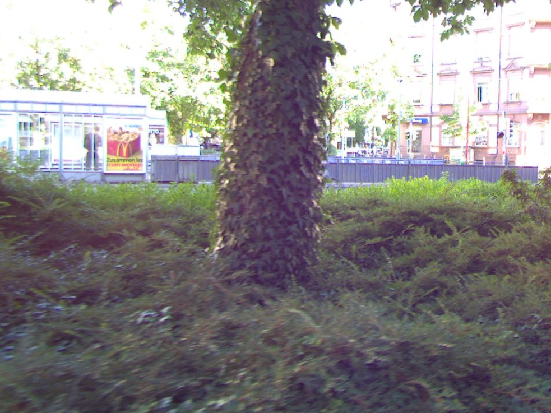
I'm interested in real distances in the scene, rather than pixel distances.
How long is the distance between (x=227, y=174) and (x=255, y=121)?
41 centimetres

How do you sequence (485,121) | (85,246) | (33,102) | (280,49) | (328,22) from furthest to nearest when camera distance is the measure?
1. (485,121)
2. (33,102)
3. (85,246)
4. (328,22)
5. (280,49)

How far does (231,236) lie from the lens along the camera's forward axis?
12.8 feet

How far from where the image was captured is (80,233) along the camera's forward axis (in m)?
5.42

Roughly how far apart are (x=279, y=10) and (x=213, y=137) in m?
0.99

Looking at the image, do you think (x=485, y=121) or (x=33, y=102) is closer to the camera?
(x=33, y=102)

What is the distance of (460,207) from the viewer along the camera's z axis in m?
6.45

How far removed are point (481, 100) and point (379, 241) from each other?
149 ft

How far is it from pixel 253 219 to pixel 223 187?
306 mm

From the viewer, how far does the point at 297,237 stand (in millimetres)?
4123

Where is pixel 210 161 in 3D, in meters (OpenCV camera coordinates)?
(-0.47, -0.32, 4.18)

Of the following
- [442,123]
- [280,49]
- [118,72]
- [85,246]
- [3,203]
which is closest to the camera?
[280,49]

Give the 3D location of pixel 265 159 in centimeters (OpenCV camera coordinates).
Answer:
(-6, -31, 388)

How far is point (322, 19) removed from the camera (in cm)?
462

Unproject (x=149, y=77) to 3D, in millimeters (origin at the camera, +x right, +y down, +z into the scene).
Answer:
(-8211, -8281, 37737)

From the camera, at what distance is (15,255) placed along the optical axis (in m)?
5.26

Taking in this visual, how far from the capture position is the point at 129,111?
19.4 metres

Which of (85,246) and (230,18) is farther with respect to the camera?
(85,246)

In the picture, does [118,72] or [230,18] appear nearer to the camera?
[230,18]

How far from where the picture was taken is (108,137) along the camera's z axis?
1938 cm

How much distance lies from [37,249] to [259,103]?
293 centimetres

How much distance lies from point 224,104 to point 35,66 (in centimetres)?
4076

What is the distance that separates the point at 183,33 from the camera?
963 centimetres
